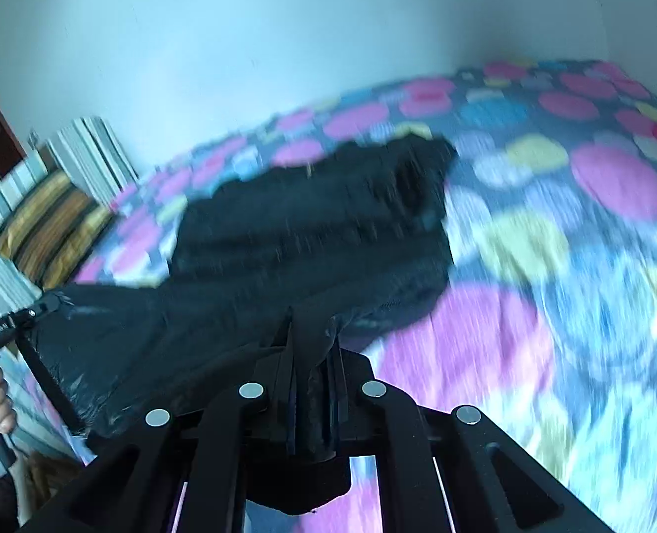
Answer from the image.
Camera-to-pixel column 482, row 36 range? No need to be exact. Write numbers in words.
Five hundred sixty-five millimetres
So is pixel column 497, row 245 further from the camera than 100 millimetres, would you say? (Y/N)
Y
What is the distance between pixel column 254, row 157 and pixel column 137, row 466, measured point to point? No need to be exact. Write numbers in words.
Seven hundred thirty-nine millimetres
